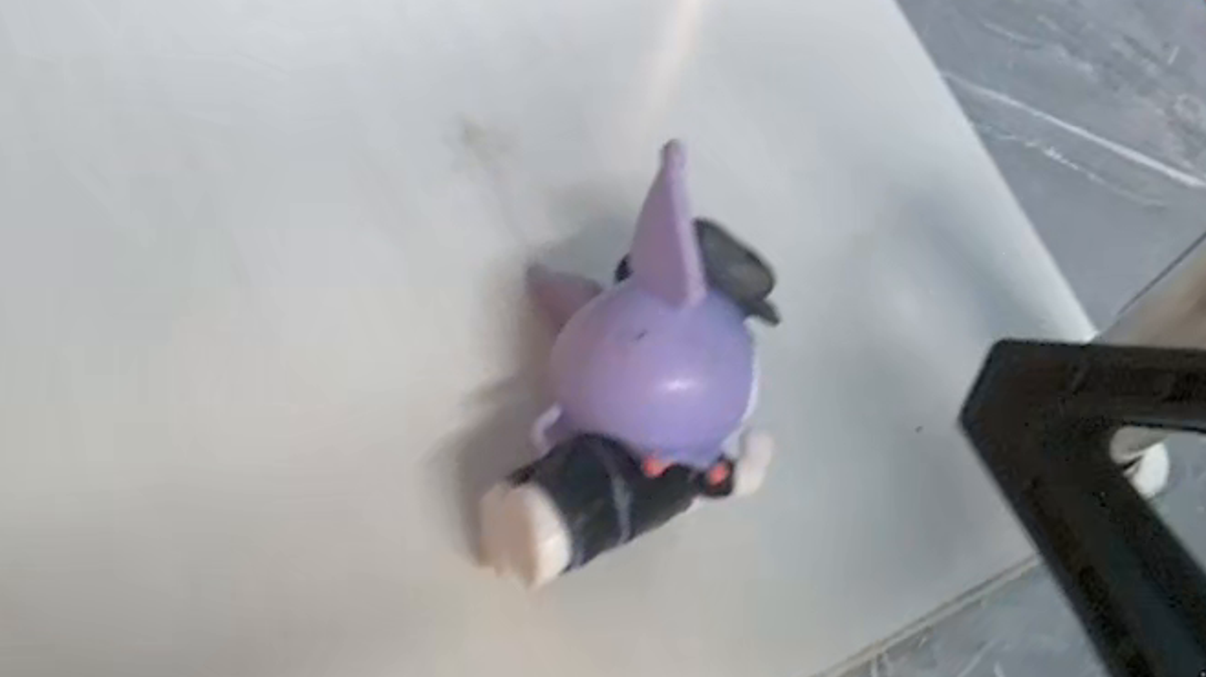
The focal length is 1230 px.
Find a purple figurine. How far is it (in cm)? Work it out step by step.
Position in the image: (652, 441)
Opposite edges: (553, 343), (748, 421)
Apparent size = sqrt((748 - 553)**2 + (421 - 343)**2) = 210 px
True size ~ 3.2 cm
Distance from the camera = focal length * true size / apparent size = 1230 * 3.2 / 210 = 18.7 cm
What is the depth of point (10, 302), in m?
0.176
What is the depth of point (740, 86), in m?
0.270
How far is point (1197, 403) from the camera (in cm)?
16.6
